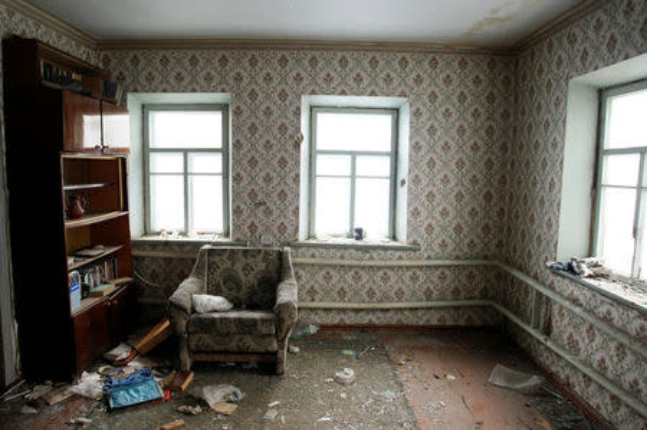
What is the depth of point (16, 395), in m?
3.00
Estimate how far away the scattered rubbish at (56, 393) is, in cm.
300.4
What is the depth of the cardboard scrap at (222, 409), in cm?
288.6
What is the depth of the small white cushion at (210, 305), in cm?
346.7
